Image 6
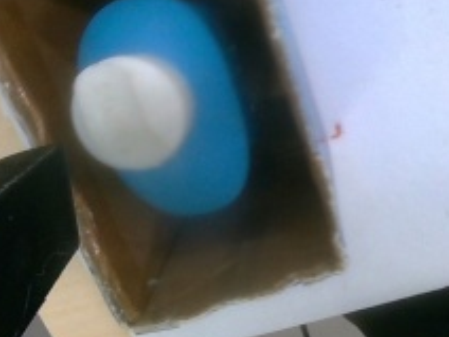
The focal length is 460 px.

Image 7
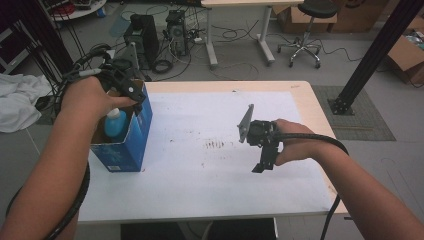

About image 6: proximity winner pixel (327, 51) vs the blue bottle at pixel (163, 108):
The blue bottle at pixel (163, 108).
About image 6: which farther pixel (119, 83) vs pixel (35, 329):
Pixel (35, 329).
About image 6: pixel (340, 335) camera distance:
45.1 in.
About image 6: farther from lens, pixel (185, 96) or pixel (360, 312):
Pixel (360, 312).
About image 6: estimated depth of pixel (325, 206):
6.5 in.
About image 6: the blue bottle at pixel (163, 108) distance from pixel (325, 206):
2.8 in.
